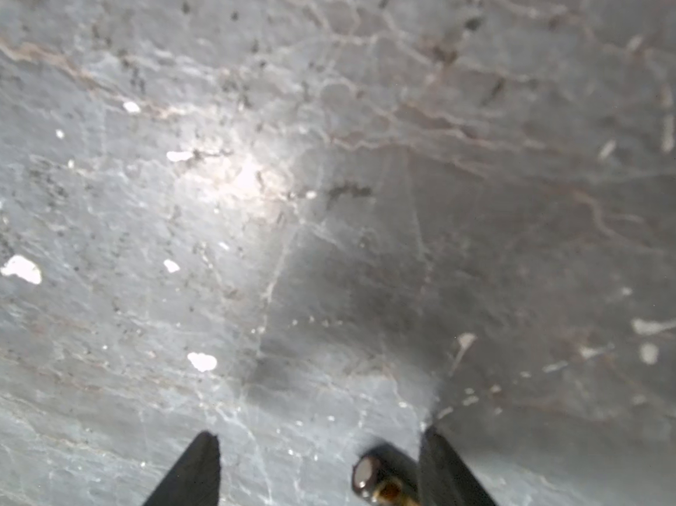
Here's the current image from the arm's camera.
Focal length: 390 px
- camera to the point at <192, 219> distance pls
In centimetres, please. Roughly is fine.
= 8
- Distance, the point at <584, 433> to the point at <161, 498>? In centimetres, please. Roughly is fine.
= 9
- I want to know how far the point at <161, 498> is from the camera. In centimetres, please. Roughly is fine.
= 7
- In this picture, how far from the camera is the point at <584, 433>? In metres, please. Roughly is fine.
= 0.09
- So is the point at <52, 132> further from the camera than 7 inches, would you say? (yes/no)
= No.
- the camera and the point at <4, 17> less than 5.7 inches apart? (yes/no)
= Yes.
